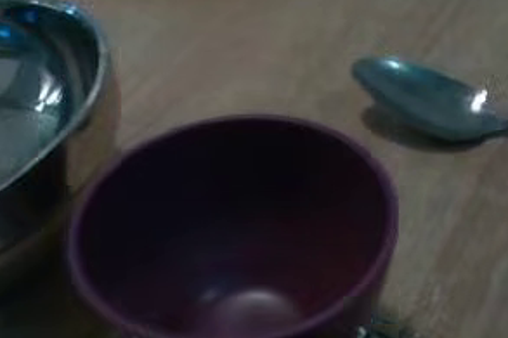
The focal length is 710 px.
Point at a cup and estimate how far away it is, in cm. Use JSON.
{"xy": [229, 241], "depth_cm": 27.4}
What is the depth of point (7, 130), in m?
0.320
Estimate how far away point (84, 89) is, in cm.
29.5
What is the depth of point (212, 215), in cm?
27.1
